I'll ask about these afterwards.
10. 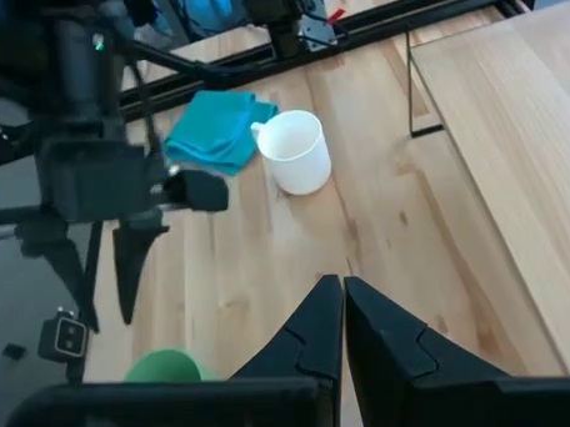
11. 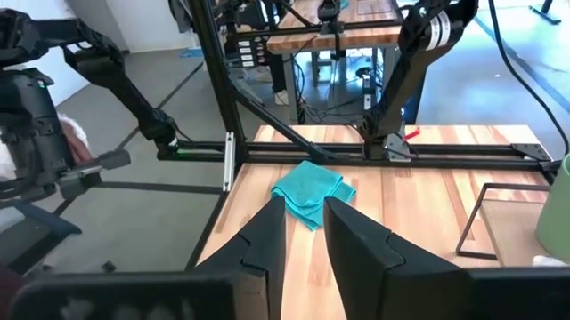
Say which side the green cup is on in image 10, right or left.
left
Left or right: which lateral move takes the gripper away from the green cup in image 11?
left
